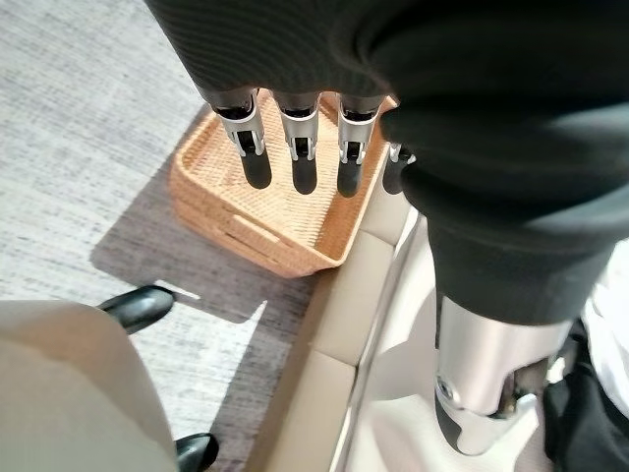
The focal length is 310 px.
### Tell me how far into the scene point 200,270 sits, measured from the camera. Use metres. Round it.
0.59 m

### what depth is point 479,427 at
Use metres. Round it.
0.08 m

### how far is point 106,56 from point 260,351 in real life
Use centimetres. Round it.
64 cm

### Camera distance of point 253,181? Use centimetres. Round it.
18 cm

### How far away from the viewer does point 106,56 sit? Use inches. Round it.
23 in

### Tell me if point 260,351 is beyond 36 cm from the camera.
Yes

